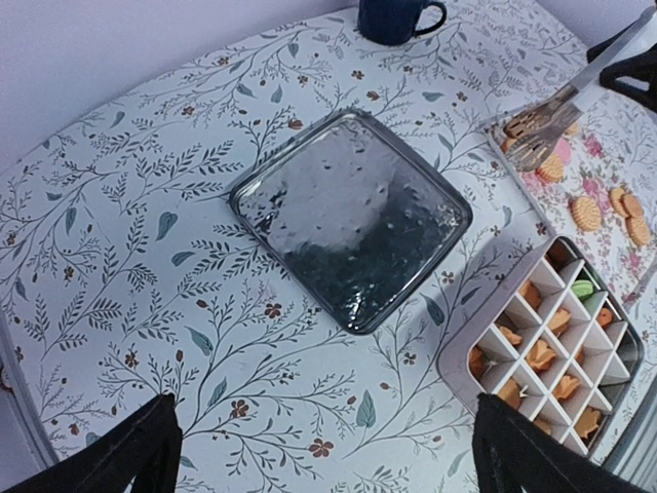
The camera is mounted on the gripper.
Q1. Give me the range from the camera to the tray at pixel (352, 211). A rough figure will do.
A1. 334 mm

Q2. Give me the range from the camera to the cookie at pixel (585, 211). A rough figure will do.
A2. 354 mm

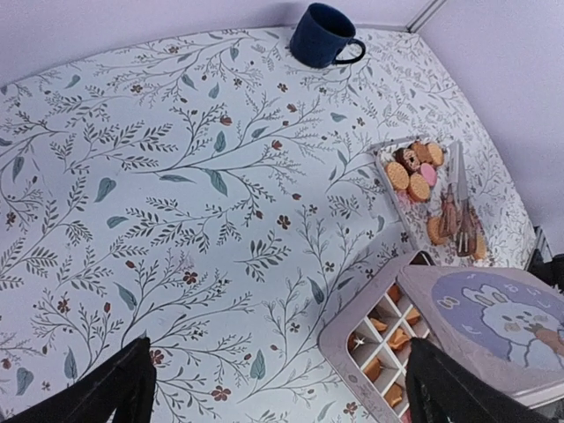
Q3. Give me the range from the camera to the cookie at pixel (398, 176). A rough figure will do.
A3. 444 mm

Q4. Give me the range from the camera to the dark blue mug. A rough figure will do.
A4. 408 mm

